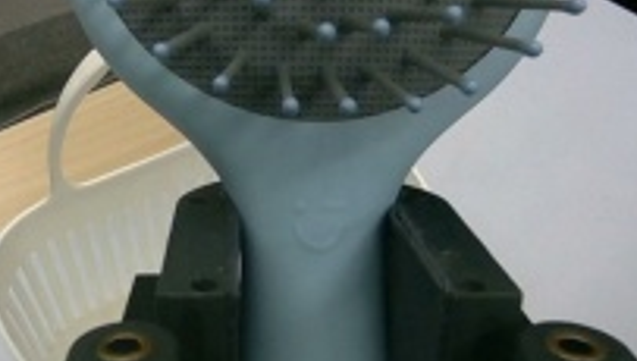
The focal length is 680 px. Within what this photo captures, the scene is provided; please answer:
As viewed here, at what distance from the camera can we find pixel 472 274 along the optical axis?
0.265 feet

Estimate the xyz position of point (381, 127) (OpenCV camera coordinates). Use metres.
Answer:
(0.008, -0.007, 0.089)

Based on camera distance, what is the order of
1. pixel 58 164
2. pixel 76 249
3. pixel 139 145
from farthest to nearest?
pixel 139 145, pixel 76 249, pixel 58 164

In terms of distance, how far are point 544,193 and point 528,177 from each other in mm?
14

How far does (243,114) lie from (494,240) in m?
0.32

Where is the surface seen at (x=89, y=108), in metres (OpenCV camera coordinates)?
(-0.161, -0.051, 0.466)

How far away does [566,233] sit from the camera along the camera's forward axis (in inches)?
15.49

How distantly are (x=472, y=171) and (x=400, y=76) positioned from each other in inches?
13.51

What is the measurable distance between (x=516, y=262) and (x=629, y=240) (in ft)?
0.23

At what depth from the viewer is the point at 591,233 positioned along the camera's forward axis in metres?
0.40

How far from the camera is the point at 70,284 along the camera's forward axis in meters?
0.27

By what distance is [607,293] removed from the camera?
0.37 m

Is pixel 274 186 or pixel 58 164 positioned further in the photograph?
pixel 58 164

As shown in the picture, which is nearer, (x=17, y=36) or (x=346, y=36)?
(x=346, y=36)

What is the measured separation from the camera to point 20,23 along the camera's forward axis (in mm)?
1638

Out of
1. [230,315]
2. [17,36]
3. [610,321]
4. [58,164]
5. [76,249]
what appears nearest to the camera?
[230,315]

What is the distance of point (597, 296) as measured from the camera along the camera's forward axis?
36.7cm

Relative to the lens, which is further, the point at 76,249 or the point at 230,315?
the point at 76,249

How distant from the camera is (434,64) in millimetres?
84

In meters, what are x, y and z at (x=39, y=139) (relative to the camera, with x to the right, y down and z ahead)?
(-0.186, -0.027, 0.437)

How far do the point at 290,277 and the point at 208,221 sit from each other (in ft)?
0.04

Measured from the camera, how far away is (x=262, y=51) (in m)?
0.09

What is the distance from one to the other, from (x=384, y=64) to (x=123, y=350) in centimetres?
4.7
